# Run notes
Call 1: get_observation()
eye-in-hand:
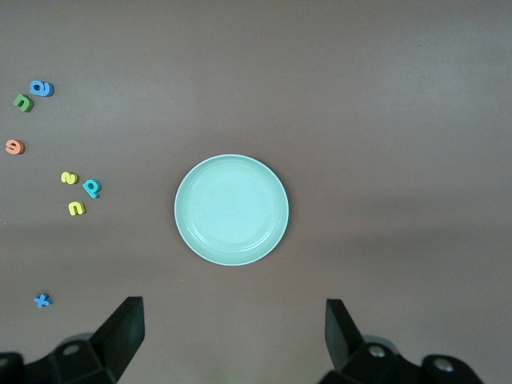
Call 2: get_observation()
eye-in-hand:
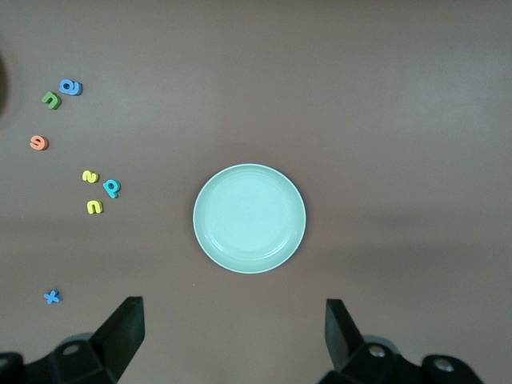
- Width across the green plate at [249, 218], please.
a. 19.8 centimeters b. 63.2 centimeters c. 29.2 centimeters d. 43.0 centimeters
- a
